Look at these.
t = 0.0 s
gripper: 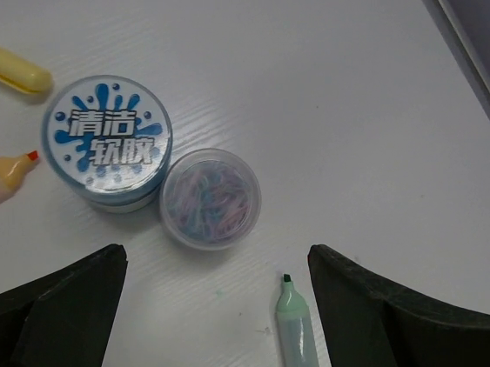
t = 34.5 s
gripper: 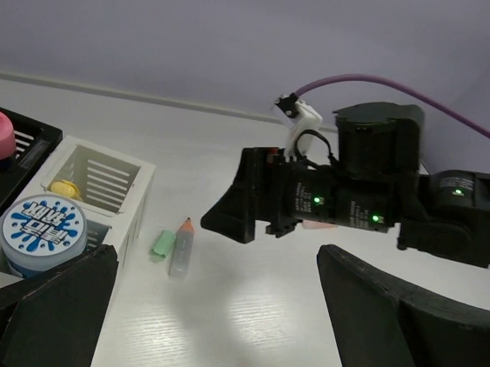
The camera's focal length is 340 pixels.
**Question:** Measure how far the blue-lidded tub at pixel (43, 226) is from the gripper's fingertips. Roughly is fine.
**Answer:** 19 cm

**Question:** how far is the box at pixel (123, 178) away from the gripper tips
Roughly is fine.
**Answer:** 29 cm

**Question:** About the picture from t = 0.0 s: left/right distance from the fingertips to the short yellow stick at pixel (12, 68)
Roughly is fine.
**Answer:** 13 cm to the left

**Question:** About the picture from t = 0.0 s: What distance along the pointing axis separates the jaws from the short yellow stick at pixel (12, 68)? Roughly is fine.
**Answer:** 12 cm

